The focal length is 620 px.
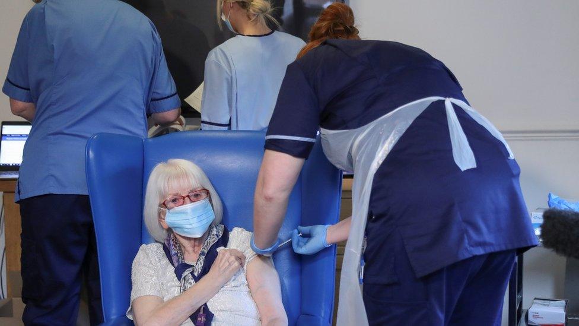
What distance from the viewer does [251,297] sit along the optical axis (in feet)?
5.31

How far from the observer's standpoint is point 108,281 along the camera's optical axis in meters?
1.58

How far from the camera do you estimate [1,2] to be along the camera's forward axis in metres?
3.02

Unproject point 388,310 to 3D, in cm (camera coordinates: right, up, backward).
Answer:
(19, -29, -121)

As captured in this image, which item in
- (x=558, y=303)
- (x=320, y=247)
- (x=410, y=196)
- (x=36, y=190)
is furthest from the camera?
(x=558, y=303)

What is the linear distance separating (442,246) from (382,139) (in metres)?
0.24

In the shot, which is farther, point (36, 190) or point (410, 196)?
point (36, 190)

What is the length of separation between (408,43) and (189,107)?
40.6 inches

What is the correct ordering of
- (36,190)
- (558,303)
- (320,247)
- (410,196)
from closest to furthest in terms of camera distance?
(410,196), (320,247), (36,190), (558,303)

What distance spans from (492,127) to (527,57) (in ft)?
4.85

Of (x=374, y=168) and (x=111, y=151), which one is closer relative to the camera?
(x=374, y=168)

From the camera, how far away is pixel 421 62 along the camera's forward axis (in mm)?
1315

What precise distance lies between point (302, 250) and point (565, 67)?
1.66 meters

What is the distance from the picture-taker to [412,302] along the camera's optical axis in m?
1.19

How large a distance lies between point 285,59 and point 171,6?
2.94 feet

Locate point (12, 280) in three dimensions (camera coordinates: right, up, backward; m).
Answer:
(-1.16, -0.49, -2.61)

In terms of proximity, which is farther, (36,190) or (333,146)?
(36,190)

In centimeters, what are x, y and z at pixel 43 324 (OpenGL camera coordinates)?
(-76, -50, -191)

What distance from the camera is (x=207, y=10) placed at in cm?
283

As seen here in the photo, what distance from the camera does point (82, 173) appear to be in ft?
6.19

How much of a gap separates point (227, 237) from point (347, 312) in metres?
0.47

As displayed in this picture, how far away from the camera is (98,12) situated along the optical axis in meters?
1.94

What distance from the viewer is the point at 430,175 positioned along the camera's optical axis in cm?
120
